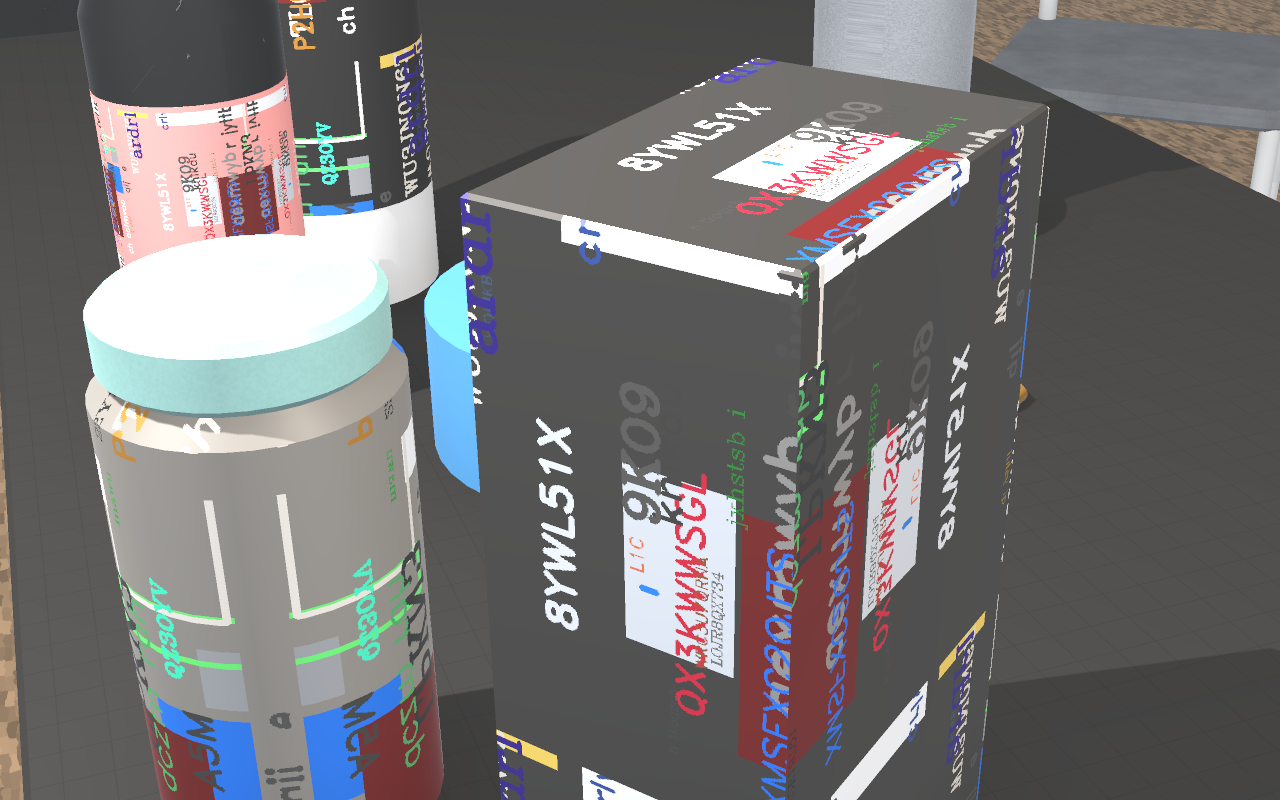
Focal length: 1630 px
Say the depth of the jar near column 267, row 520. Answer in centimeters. Approx. 31.1 cm.
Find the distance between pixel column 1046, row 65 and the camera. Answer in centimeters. Approx. 241.7 cm.
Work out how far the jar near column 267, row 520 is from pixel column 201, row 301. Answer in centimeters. Approx. 4.4 cm.
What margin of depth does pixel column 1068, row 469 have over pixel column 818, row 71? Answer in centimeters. Approx. 19.6 cm.
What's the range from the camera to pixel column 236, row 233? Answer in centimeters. Approx. 50.8 cm.
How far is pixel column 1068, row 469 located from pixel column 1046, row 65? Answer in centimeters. Approx. 202.4 cm.
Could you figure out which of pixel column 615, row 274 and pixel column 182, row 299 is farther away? Pixel column 182, row 299.
